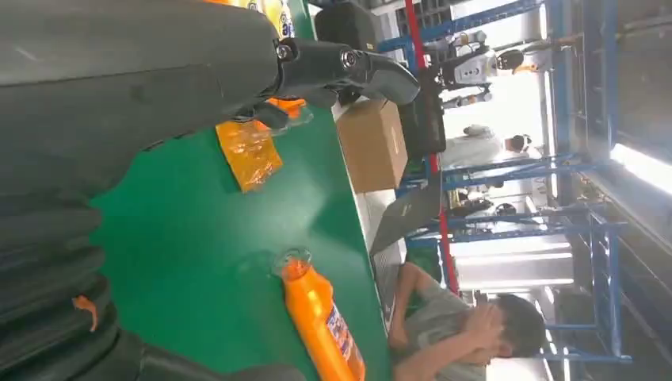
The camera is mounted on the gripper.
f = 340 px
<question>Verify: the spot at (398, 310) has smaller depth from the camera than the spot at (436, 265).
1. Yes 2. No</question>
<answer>1. Yes</answer>
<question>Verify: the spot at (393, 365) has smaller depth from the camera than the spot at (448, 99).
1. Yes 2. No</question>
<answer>1. Yes</answer>
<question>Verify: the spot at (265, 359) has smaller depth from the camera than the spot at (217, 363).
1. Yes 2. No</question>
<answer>2. No</answer>
